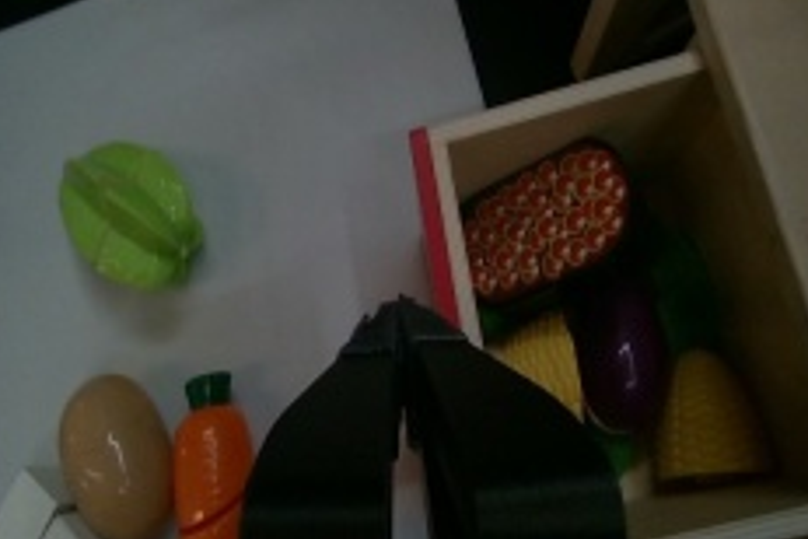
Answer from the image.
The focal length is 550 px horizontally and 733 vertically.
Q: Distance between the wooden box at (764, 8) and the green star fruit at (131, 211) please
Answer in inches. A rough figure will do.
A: Roughly 10 inches.
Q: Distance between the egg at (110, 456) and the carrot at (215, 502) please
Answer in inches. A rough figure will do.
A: Roughly 2 inches.
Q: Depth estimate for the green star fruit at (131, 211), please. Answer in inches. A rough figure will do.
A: Roughly 10 inches.
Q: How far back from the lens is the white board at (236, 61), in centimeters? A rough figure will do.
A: Roughly 30 centimeters.
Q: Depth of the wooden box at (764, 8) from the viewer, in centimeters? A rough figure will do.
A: Roughly 17 centimeters.
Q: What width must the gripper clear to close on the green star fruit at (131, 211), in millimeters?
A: Roughly 55 millimeters.
